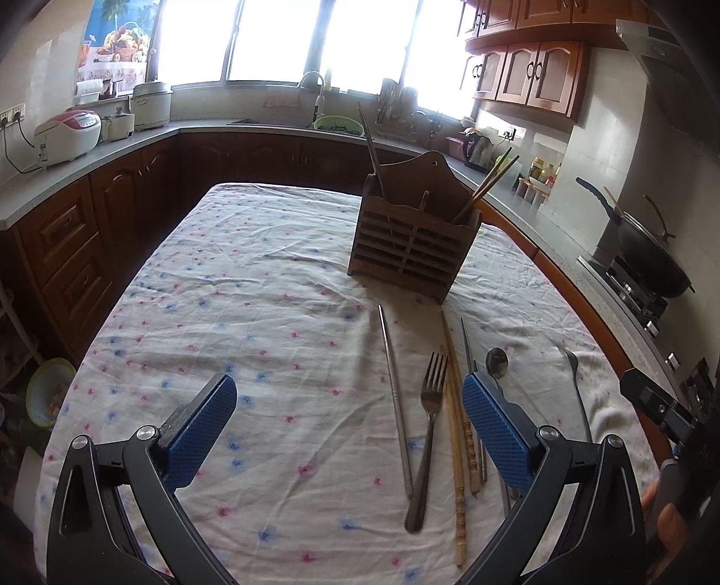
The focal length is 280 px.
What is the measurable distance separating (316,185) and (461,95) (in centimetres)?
130.2

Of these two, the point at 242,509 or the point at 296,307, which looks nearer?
the point at 242,509

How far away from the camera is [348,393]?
0.777ft

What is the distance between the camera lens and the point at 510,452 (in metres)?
0.067

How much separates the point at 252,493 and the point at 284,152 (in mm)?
1460

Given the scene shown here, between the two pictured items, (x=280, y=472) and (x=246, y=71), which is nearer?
(x=280, y=472)

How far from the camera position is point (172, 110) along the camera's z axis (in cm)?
139.4

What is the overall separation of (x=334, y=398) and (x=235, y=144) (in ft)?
4.738

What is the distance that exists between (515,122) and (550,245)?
1.356m

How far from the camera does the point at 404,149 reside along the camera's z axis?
1334 millimetres

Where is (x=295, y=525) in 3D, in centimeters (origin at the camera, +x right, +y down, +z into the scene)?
(-4.2, 16.0, 13.7)

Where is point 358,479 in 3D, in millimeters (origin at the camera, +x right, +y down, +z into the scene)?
(0, 141, 177)

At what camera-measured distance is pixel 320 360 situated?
0.260 meters

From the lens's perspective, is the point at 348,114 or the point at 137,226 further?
the point at 348,114

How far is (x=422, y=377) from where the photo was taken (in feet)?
0.887

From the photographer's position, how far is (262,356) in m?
0.246

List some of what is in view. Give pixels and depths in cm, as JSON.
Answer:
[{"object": "wooden utensil holder", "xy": [412, 251], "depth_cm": 35.0}]

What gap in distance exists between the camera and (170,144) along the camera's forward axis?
104.8 centimetres
